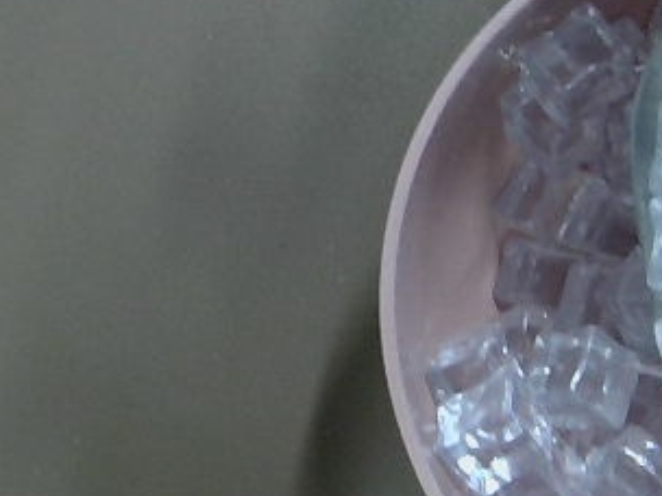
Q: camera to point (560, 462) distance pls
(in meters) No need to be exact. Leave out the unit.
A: 0.28
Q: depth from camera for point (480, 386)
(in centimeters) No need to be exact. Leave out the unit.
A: 28
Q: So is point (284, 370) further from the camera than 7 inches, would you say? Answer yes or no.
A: yes
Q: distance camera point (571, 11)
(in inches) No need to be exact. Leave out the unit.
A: 11
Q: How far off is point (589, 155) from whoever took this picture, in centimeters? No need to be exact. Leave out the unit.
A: 30
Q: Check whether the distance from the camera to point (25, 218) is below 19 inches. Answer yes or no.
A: yes
